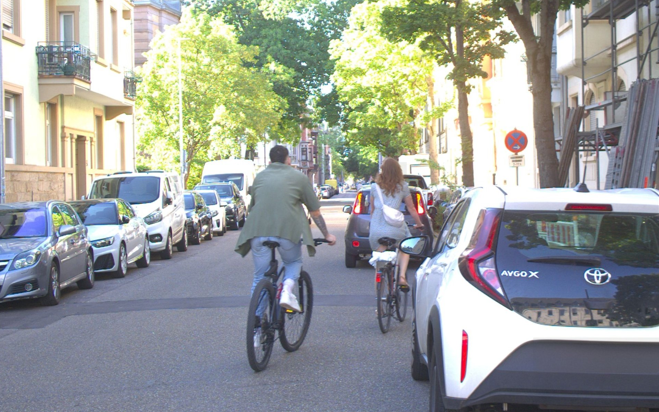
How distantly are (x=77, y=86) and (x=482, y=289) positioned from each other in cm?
2767

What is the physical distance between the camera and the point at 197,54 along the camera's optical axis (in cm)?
6404

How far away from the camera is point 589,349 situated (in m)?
6.17

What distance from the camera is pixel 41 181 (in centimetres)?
3146

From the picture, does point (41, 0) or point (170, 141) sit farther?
point (170, 141)

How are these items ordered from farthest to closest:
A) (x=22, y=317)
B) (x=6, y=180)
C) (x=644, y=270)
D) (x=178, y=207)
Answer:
1. (x=6, y=180)
2. (x=178, y=207)
3. (x=22, y=317)
4. (x=644, y=270)

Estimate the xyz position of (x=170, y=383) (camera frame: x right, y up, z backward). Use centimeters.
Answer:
(-124, -138, -922)

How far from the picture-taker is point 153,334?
481 inches

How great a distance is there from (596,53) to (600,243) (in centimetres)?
2298

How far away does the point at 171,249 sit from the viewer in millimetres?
25831

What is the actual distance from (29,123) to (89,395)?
912 inches

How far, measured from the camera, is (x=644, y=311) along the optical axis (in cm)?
617

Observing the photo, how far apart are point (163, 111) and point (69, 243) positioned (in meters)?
48.5

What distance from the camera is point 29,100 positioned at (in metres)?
30.9

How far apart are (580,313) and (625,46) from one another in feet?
58.4

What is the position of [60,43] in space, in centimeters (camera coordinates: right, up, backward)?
(-785, 469, -3438)

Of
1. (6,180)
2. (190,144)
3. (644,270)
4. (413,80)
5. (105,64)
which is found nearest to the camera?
(644,270)

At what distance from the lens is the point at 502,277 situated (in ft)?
21.2

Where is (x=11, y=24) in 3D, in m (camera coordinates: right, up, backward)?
(-7.62, 4.31, -28.32)

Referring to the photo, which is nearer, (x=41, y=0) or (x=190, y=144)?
(x=41, y=0)

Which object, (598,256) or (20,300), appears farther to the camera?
(20,300)

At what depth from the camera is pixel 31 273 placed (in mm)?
15250

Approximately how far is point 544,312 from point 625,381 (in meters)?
0.54
